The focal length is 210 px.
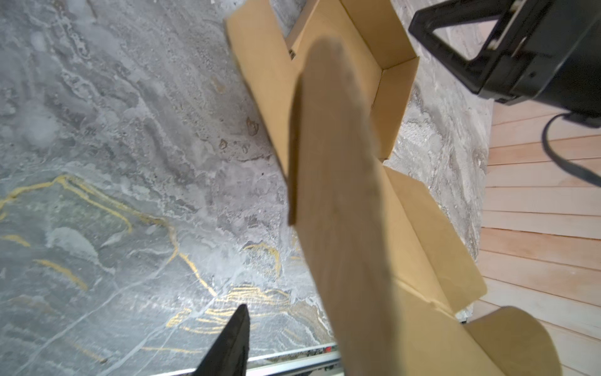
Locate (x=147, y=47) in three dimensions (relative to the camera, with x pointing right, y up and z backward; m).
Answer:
(-0.110, 0.101, -0.157)

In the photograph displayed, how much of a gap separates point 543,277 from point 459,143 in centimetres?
39.2

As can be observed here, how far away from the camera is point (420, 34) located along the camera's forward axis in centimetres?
17.8

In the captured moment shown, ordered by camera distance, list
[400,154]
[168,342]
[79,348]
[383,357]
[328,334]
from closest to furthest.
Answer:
[383,357] → [79,348] → [168,342] → [328,334] → [400,154]

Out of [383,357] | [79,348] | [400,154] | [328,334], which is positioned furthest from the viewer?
[400,154]

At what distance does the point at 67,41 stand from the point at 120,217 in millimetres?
110

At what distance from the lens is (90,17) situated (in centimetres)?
13.9

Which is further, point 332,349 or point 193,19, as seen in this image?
point 332,349

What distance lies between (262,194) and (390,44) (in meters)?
0.248

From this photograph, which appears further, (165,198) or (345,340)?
(165,198)

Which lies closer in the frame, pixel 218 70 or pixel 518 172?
pixel 218 70

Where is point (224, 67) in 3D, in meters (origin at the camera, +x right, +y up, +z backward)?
(-0.063, 0.104, -0.188)

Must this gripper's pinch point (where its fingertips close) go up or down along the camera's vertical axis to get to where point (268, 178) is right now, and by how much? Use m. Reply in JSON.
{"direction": "up", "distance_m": 0.064}

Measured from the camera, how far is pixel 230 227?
0.630 feet

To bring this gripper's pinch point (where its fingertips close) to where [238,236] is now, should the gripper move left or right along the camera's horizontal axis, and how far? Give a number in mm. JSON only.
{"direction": "left", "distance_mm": 53}

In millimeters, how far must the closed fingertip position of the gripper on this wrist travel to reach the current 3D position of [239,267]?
116

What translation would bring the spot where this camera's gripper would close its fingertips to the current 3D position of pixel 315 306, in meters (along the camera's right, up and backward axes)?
(0.024, -0.076, -0.155)

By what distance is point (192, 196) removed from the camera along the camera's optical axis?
0.571 feet

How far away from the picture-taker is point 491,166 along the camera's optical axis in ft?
2.140

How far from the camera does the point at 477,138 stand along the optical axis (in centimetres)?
54.7

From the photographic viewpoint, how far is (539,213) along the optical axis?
21.80 inches

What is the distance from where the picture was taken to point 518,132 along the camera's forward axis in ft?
2.028

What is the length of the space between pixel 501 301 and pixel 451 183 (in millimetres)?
384

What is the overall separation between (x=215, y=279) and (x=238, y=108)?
0.146 meters

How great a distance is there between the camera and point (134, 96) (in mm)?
153

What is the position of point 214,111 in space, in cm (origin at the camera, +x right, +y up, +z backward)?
(-7.0, 6.6, -18.3)

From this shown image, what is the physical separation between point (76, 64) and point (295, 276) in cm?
23.8
